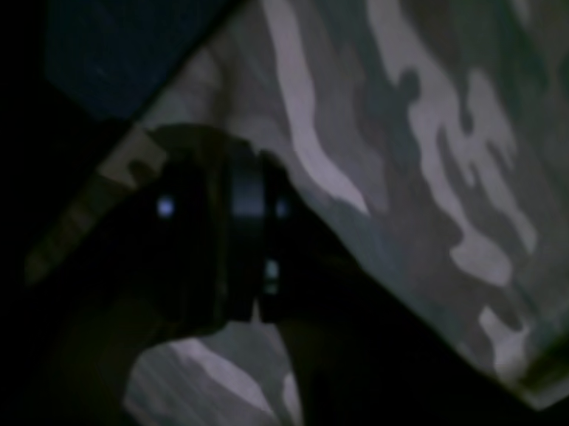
### What is the distance between point (136, 384) and the t-shirt at (443, 124), measured point to point?
14.3 cm

### Please report the distance between the lens and the t-shirt at (443, 124).
14.4 cm

### please estimate depth for point (464, 249)
16.2 cm

### Point (474, 304) — depth?
17.0 cm

### In the actual world, point (218, 371) is how far from point (381, 262)?
7.3 cm

